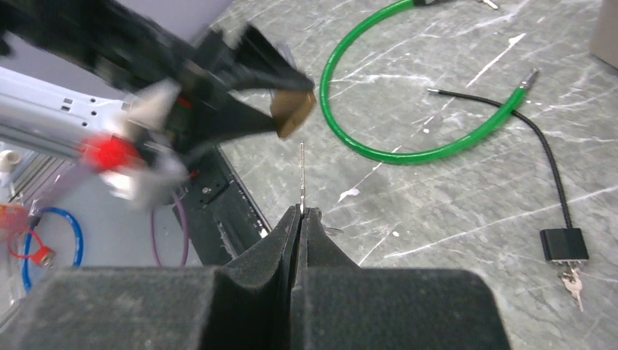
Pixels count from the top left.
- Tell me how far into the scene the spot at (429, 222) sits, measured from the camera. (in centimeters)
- About 38.6 centimeters.
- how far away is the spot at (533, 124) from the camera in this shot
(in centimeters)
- That's 36.8 centimeters.
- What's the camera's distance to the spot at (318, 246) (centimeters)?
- I'd estimate 9.4 centimeters.
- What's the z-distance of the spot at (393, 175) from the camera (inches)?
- Maybe 16.6 inches.
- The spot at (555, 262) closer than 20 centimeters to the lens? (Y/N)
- N.
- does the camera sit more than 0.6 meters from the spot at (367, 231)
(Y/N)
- N.
